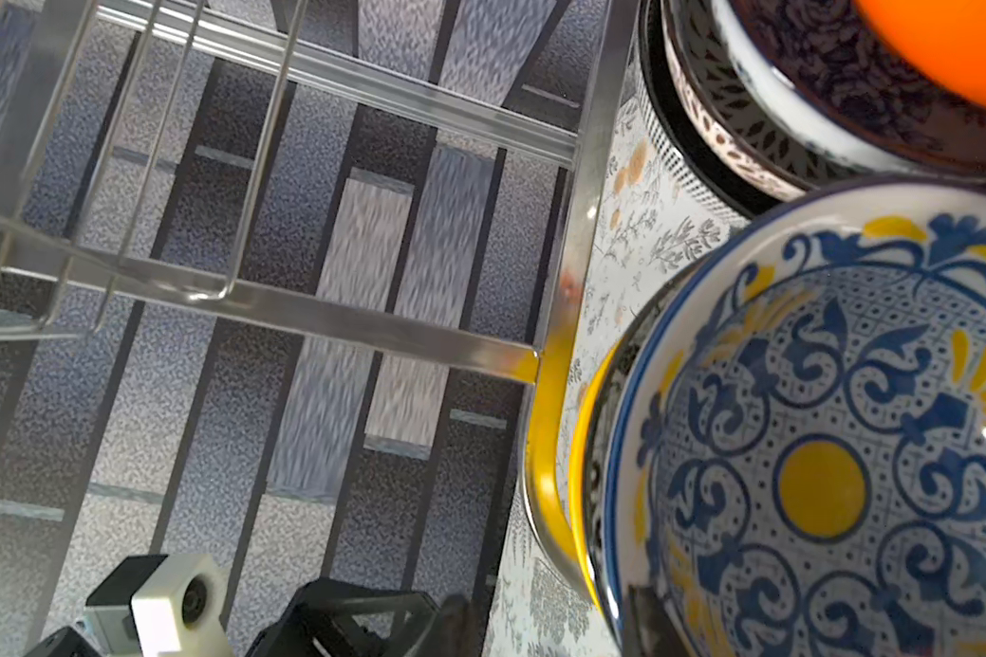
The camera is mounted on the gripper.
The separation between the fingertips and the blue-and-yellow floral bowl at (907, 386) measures 11.5 cm.
